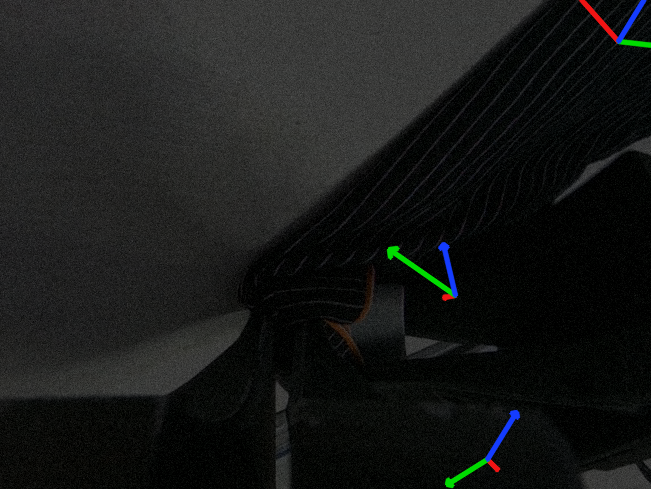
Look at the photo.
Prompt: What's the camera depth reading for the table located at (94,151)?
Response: 78 millimeters.

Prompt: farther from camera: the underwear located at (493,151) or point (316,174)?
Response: The underwear located at (493,151).

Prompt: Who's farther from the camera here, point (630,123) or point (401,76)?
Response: Point (630,123).

